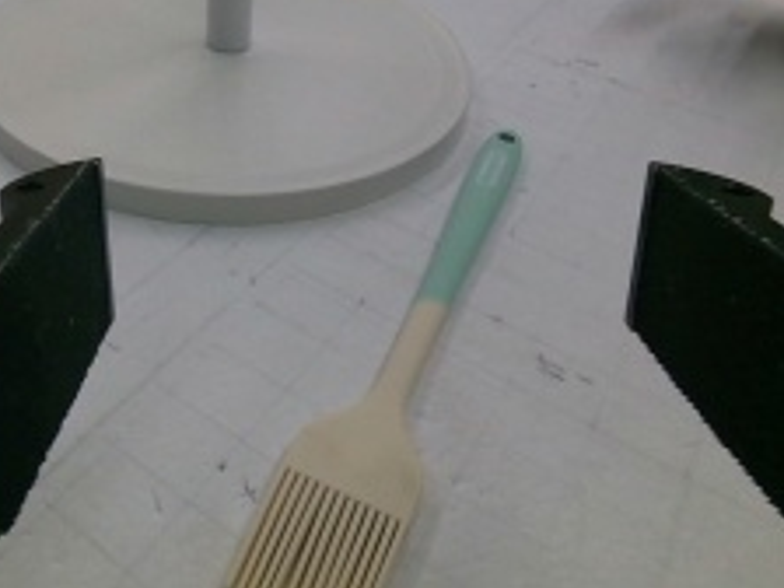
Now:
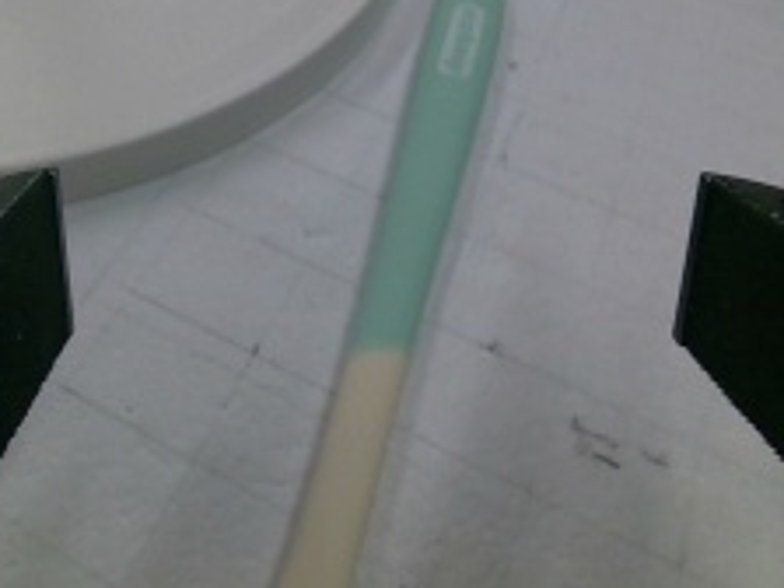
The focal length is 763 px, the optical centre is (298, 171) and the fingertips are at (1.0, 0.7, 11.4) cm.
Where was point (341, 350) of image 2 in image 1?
[409, 307]
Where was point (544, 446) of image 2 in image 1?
[520, 364]
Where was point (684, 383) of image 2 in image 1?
[607, 348]
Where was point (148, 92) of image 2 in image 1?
[306, 171]
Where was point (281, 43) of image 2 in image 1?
[384, 157]
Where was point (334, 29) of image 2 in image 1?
[414, 154]
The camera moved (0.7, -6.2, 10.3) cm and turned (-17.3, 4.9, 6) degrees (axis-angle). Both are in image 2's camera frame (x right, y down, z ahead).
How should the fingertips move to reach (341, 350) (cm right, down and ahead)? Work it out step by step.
In image 1: (409, 307)
Lens distortion: small
With the camera's turn undone = (409, 307) rotated by (17.3, -4.9, -6) degrees = (344, 66)
Disparity in y = 66 - 350 = -284 px
Pixels from centre = 66 - 171 = -105 px
Depth = (focal length · move down - pixels from centre · move ahead) / disparity = (763 · (-6.2) - (-105) · 10.3) / (-284) = (-4730.6 - (-1081.5)) / (-284) = -3649.1 / (-284) = 12.8 cm
Right of the camera = (x - centre x) · depth / focal length = (341 - 298) · 12.8 / 763 = 0.7 cm
Down from the camera = (y - centre y) · depth / focal length = (350 - 171) · 12.8 / 763 = 3.0 cm
Offset = (right, down, depth) - fingertips = (0.7, 3.0, 12.8) - (1.0, 0.7, 11.4) = (-0.3, 2.3, 1.4) cm
Between the fingers? no
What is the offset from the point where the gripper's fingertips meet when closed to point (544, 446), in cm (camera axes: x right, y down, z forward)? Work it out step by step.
In image 1: (520, 364)
Lens distortion: small
With the camera's turn undone = (520, 364) rotated by (17.3, -4.9, -6) degrees = (452, 109)
Disparity in y = 109 - 446 = -337 px
Pixels from centre = 109 - 171 = -62 px
Depth = (focal length · move down - pixels from centre · move ahead) / disparity = (763 · (-6.2) - (-62) · 10.3) / (-337) = (-4730.6 - (-638.6)) / (-337) = -4092 / (-337) = 12.1 cm
Right of the camera = (x - centre x) · depth / focal length = (544 - 298) · 12.1 / 763 = 3.9 cm
Down from the camera = (y - centre y) · depth / focal length = (446 - 171) · 12.1 / 763 = 4.4 cm
Offset = (right, down, depth) - fingertips = (3.9, 4.4, 12.1) - (1.0, 0.7, 11.4) = (2.9, 3.7, 0.7) cm
Between the fingers? no
